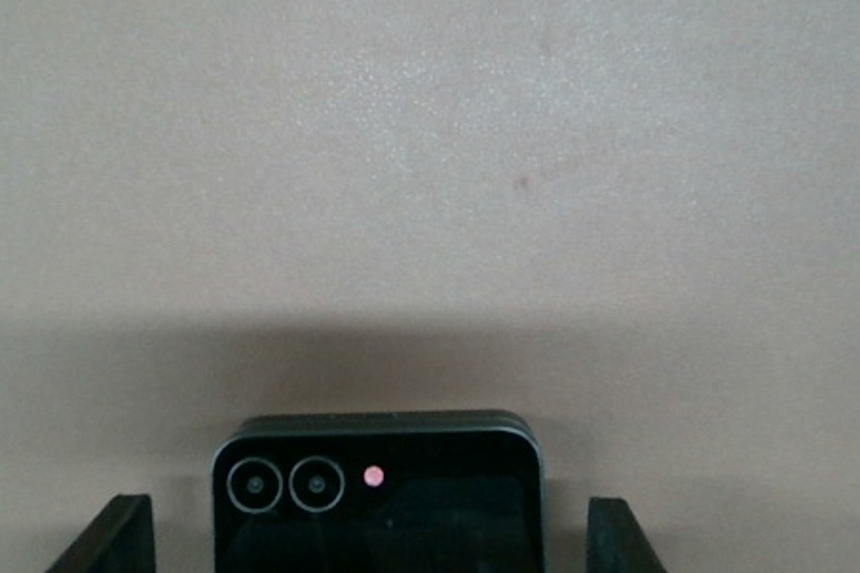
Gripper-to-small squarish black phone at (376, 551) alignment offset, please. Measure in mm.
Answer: 2 mm right / 4 mm down
